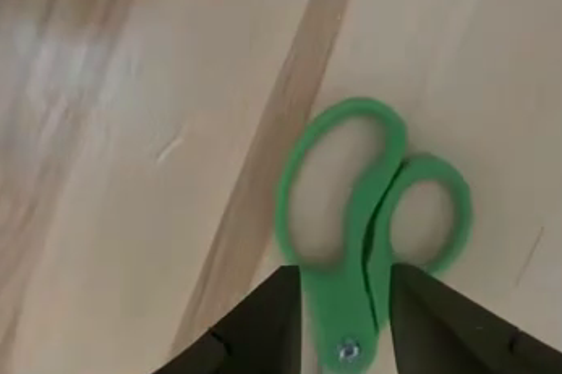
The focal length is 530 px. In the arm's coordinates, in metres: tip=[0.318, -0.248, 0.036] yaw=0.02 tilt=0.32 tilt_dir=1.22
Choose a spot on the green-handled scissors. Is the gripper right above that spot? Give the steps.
Green-handled scissors: pixel (345, 285)
Spot straight below the gripper: (320, 255)
Error right in the image ≈ 0.008 m
Error up in the image ≈ -0.009 m
Image right, in the arm's axes = (cos(yaw), sin(yaw)) = (cos(0.02), sin(0.02)) = (1.000, 0.020)
Image up, in the arm's axes = (-sin(yaw), cos(yaw)) = (-0.020, 1.000)
Move = error right × image right + error up × image up = 0.008 × (1.000, 0.020) + (-0.009) × (-0.020, 1.000) = (0.008, -0.009) m
Target = tip + move = (0.318, -0.248) + (0.008, -0.009) = (0.326, -0.257) m
Length of the move = √(0.008² + (-0.009)²) = 0.012 m
Lined up (within 0.02 m)? 0.012 < 0.02, so yes
